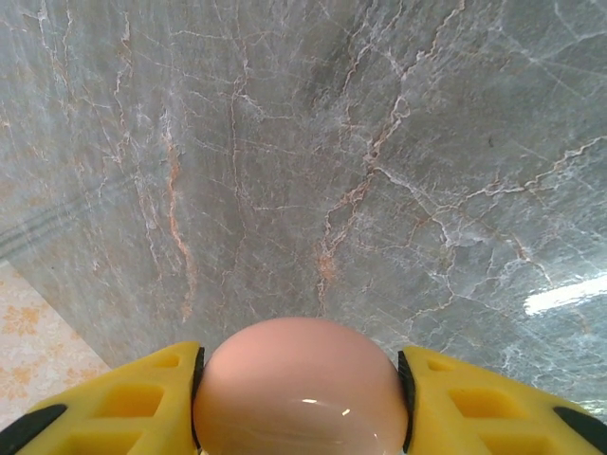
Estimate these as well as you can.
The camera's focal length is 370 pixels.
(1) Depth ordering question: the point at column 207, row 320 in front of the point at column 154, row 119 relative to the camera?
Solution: no
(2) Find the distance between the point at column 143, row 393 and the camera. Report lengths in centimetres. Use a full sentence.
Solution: Measured from the camera, the point at column 143, row 393 is 7.1 cm away.
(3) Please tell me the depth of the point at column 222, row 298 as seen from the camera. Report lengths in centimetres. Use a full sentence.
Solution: The picture puts the point at column 222, row 298 at a depth of 25.1 cm.
